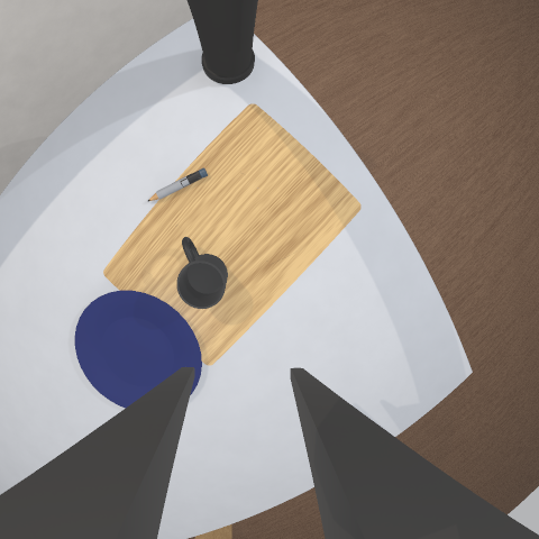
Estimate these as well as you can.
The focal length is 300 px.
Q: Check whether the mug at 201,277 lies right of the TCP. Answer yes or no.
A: No
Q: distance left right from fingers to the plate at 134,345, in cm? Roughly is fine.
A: 20 left
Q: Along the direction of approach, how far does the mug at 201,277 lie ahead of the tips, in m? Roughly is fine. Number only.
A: 0.37
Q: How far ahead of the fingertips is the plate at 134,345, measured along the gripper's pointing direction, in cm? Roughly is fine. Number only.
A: 37
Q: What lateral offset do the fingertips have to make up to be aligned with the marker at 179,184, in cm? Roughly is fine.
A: 10 left
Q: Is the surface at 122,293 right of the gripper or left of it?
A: left
